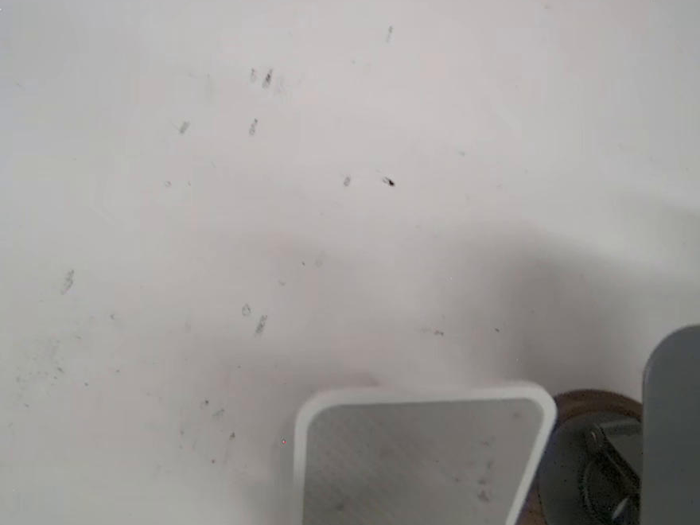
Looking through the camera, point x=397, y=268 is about 11.3 in away.
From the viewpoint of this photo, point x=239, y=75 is 13.1 in away.
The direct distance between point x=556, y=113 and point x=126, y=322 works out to 11.0 in.
